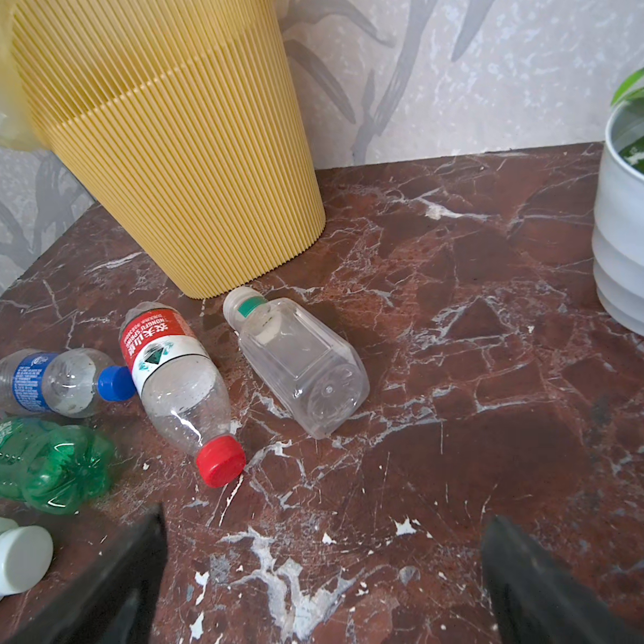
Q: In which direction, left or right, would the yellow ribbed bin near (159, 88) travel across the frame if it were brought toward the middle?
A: right
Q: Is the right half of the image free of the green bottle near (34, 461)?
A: yes
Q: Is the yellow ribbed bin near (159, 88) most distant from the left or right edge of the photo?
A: right
